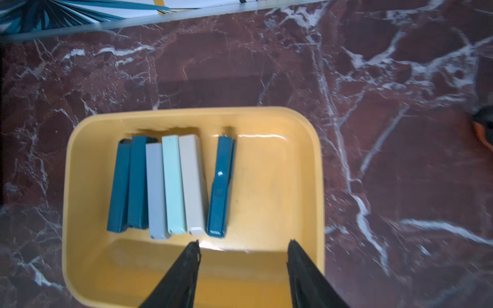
How much do I need to move up or down, in my own frame, to center the gripper on the yellow tray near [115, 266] (centimetres)? Reply in plain English.
=> In the eye-in-hand camera, the up/down gap between the gripper's aim and the yellow tray is 20.5 cm down.
Guess how far the yellow tray is from the lens. (in centimetres) Reply in plain English.
=> The camera is separated from the yellow tray by 29.2 cm.
How much do the fingers need to go left or right to get in line with the yellow tray (centimetres)? Reply in plain English.
=> Taken left-right from the claw, the yellow tray is located 21.5 cm left.
